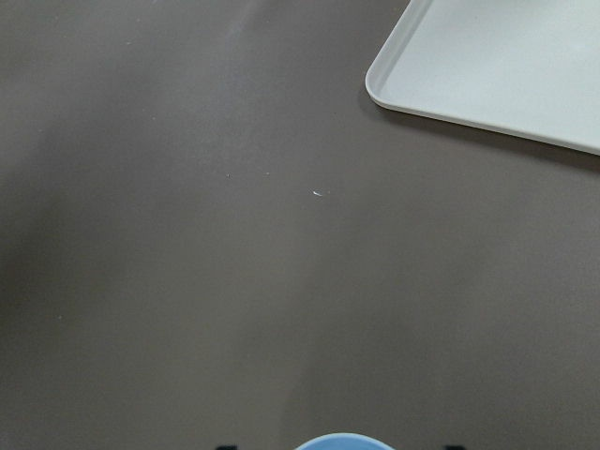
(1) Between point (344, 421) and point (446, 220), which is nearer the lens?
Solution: Point (344, 421).
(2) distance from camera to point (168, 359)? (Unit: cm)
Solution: 31.6 centimetres.
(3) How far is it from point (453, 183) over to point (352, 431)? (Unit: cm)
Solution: 18.9 centimetres.
